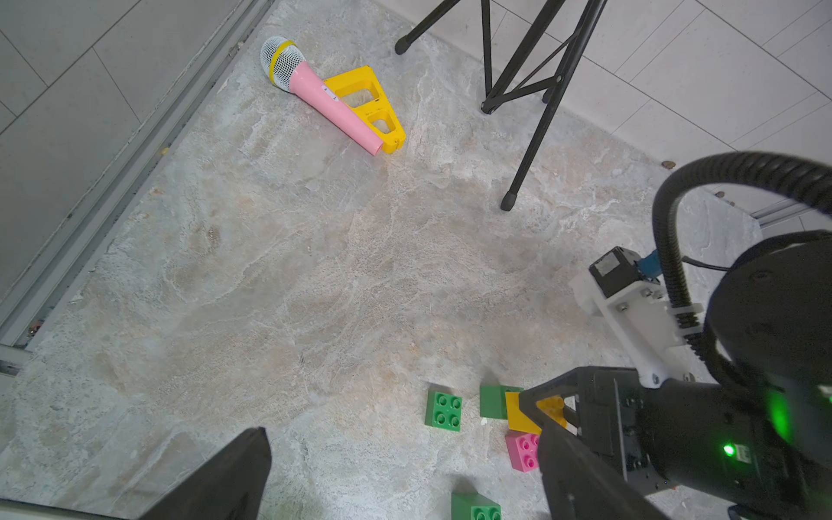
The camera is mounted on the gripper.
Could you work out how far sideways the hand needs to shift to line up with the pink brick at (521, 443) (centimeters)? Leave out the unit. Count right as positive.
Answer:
12.6
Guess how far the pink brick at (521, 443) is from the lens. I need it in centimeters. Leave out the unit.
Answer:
30.8
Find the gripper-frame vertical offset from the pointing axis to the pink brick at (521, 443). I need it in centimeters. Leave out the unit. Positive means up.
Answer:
-20.2
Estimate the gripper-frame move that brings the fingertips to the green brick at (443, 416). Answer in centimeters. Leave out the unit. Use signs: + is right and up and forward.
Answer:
4.1, -16.5, 13.9
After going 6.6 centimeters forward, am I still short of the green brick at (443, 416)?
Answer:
yes
